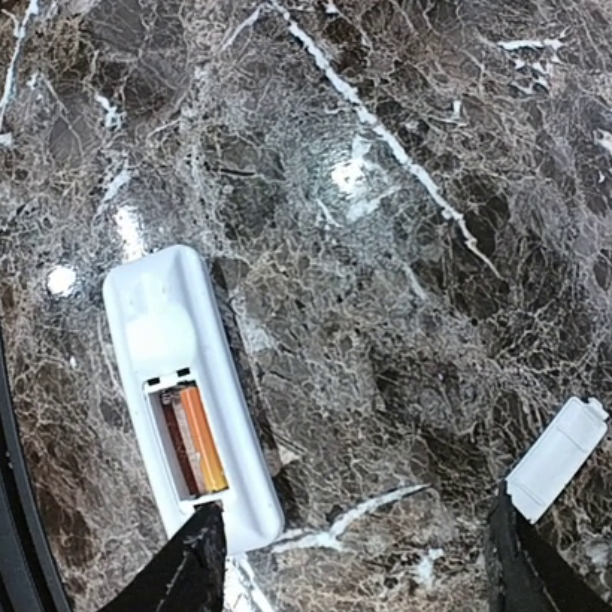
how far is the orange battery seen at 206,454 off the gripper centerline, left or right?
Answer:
left by 0.058 meters
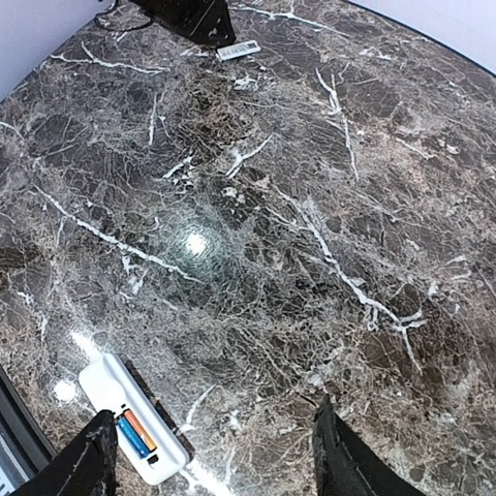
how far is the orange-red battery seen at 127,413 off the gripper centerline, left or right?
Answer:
left by 0.079 meters
